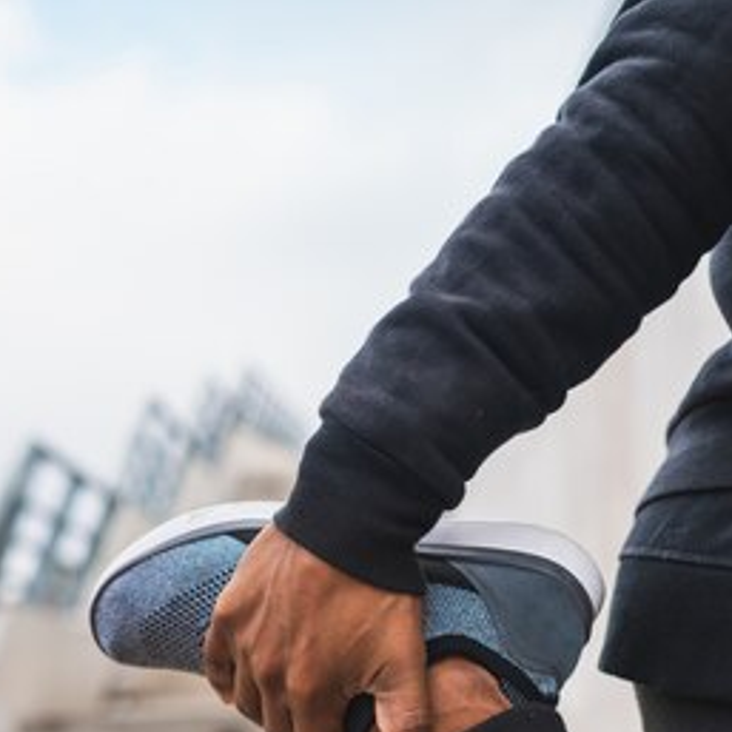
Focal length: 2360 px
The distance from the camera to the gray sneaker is 1.30 m.
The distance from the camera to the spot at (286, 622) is 1.23 m.
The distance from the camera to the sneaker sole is 1.31 m.
